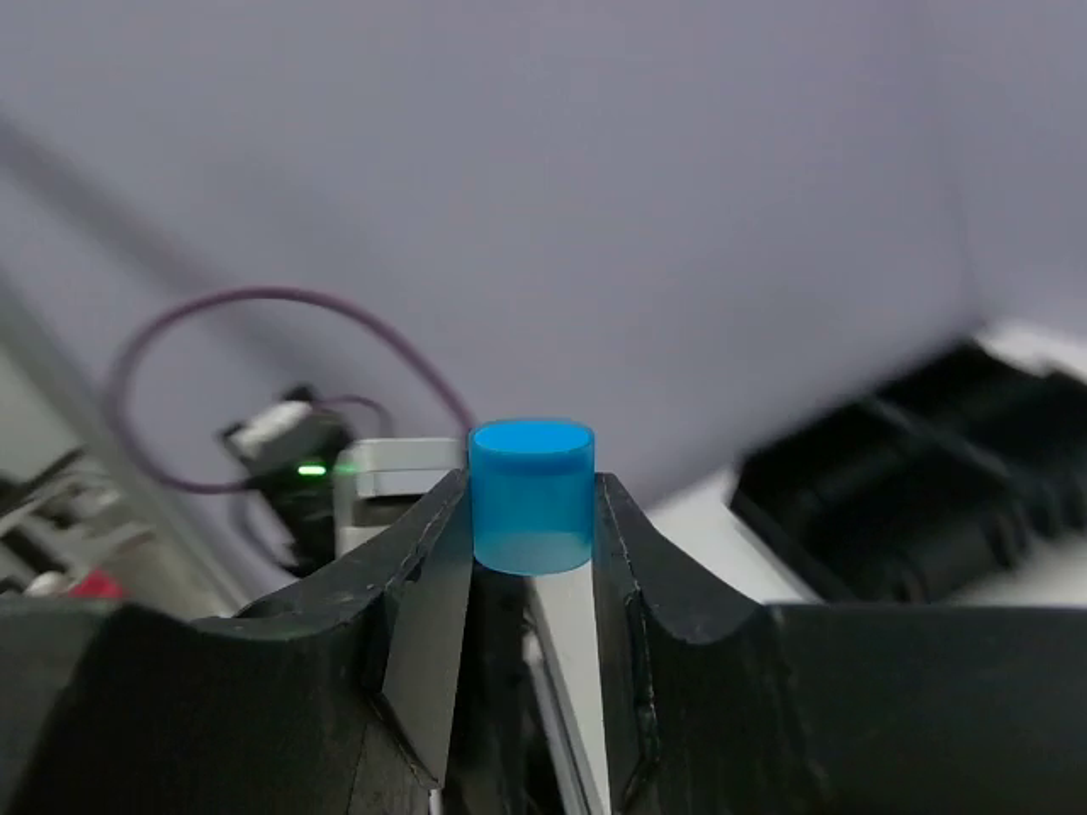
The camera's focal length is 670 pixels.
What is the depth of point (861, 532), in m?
0.614
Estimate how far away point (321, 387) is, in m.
0.744
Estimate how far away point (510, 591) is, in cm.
27.8
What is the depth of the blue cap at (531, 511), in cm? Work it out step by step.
True span ~ 3.1 cm
Endpoints: (531, 420), (531, 574)
Span in the image = 574 - 420 = 154 px
Depth = focal length * true span / span in the image = 670 * 3.1 / 154 = 13.5 cm
